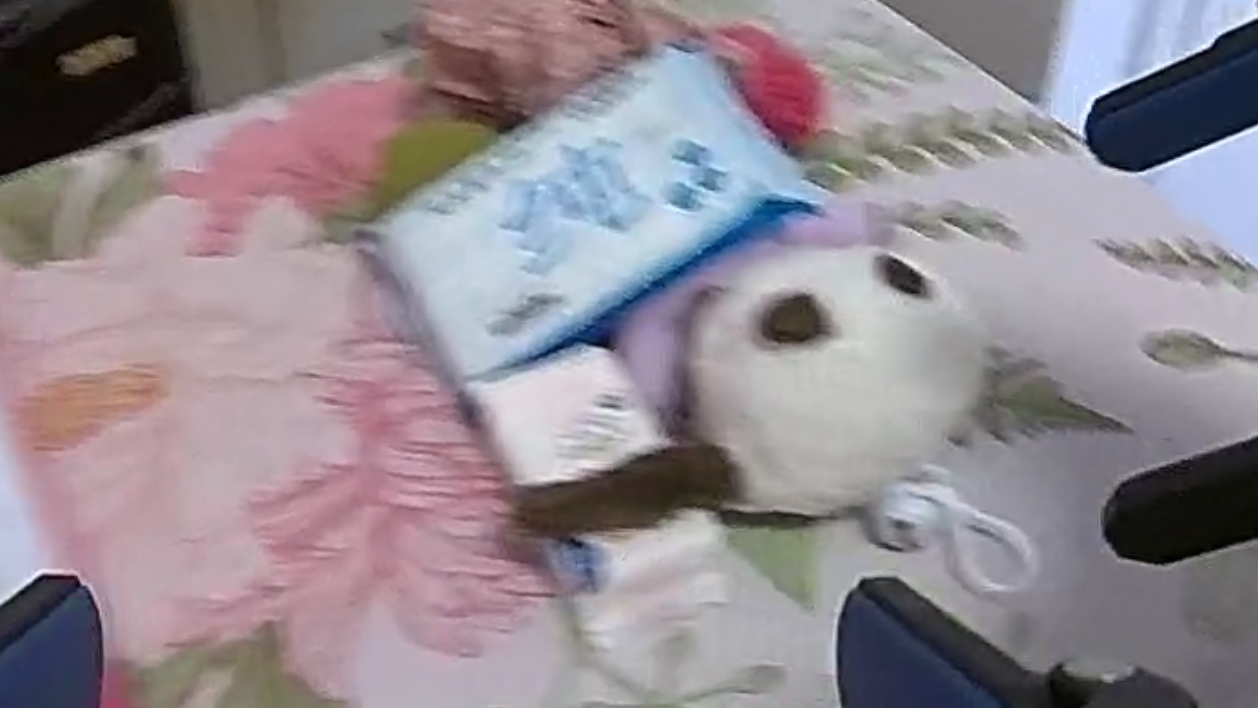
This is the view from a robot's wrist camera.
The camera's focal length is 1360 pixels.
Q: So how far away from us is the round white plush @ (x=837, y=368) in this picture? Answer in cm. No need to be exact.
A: 34
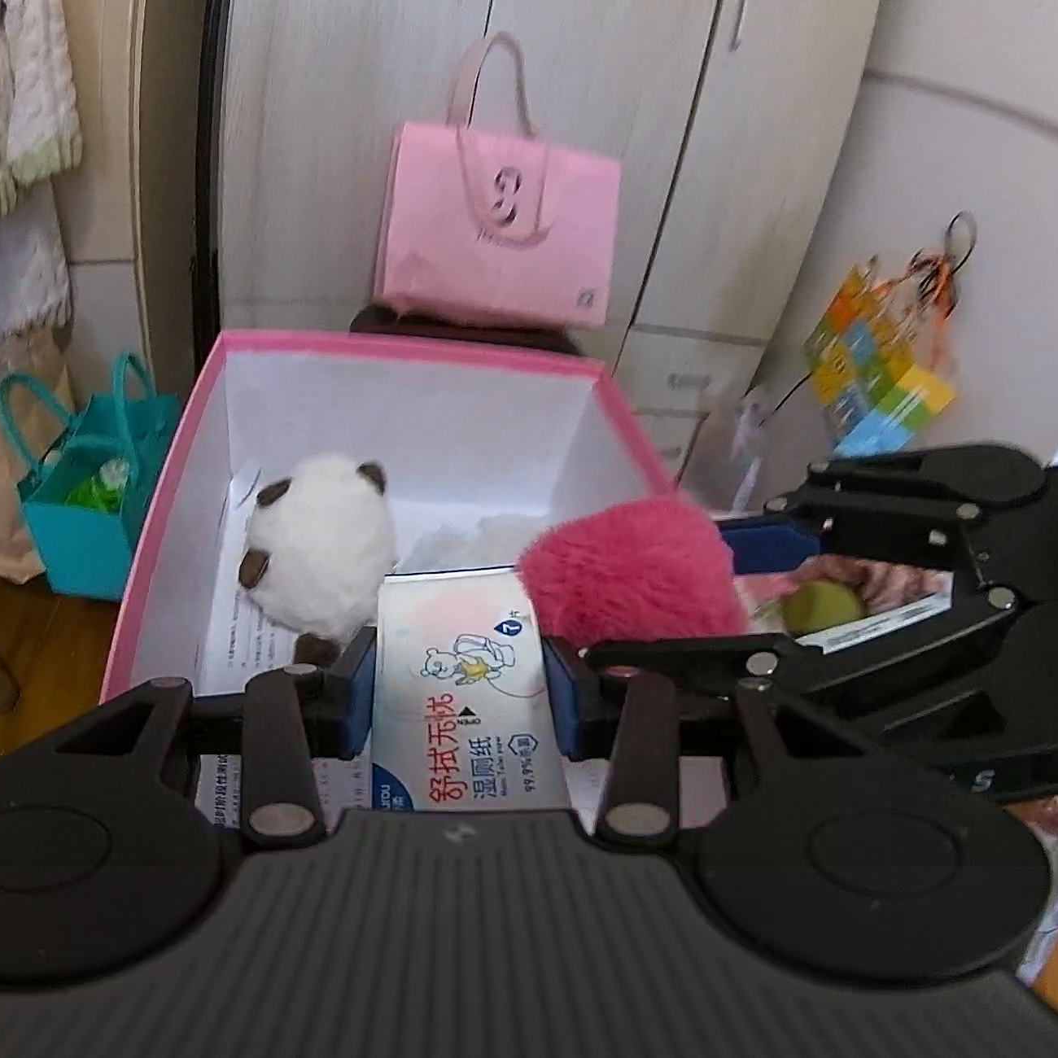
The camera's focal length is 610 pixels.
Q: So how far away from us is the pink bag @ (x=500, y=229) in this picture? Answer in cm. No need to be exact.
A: 74
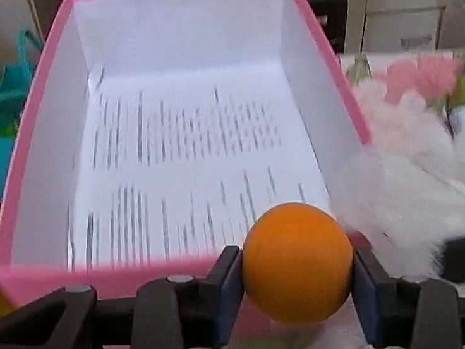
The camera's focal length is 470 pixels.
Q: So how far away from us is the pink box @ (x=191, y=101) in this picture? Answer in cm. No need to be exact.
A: 43
